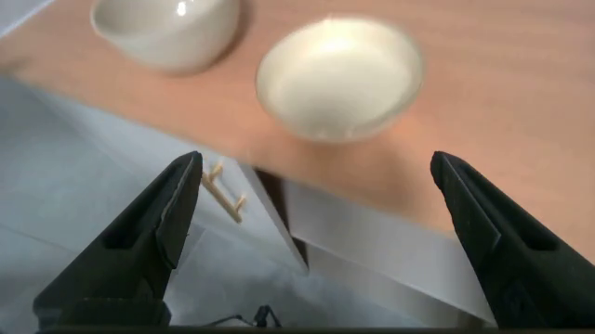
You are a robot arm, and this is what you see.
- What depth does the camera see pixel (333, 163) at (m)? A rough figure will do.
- 0.23 meters.
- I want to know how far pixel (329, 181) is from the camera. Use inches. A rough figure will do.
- 9 inches.
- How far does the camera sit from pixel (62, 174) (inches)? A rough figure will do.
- 23 inches.
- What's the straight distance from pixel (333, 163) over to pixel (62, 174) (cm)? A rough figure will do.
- 61 centimeters.
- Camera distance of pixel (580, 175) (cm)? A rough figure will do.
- 20 centimeters.
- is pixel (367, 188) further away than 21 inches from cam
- No.
